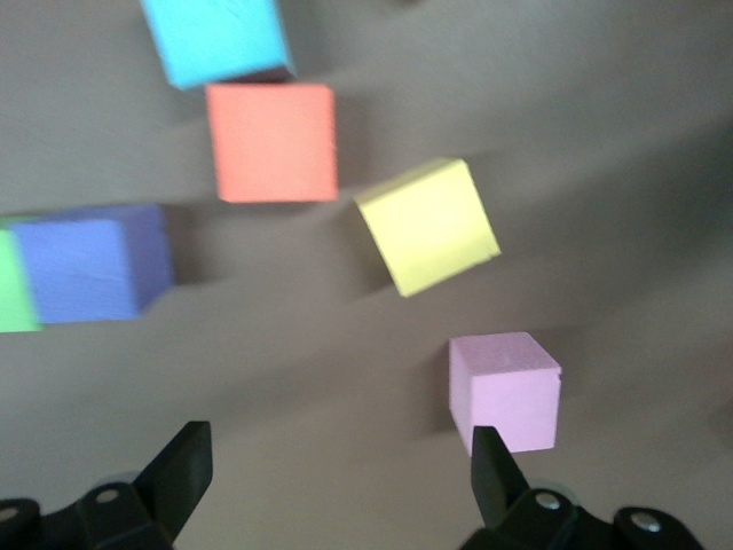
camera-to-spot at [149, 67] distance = 27.4 cm
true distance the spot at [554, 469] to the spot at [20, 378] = 43.8 cm
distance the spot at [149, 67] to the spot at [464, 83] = 20.0 cm
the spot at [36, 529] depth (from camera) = 10.0 cm
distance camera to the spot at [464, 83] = 29.0 cm
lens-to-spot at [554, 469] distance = 38.7 cm
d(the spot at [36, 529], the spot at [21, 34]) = 29.4 cm
